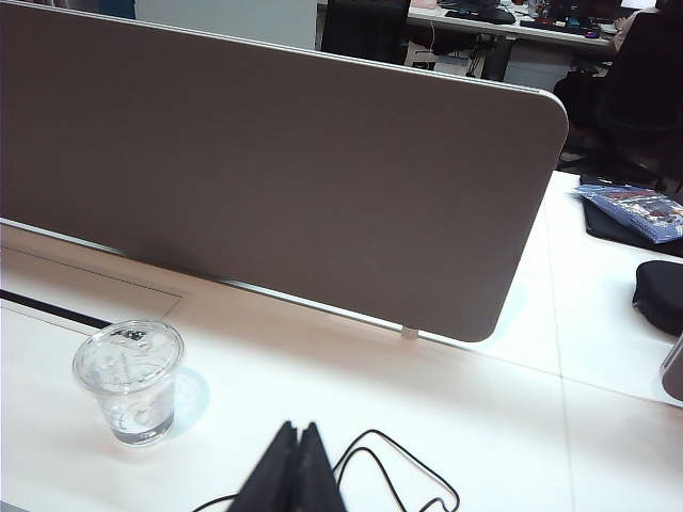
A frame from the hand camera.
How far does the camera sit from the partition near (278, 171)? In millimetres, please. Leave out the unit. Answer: 569
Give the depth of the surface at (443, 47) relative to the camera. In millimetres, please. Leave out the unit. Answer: 3261
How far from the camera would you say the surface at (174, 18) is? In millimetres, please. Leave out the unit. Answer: 2071
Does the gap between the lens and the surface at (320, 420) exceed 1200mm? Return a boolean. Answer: false
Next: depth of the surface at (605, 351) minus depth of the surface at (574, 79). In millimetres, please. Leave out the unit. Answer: -2184
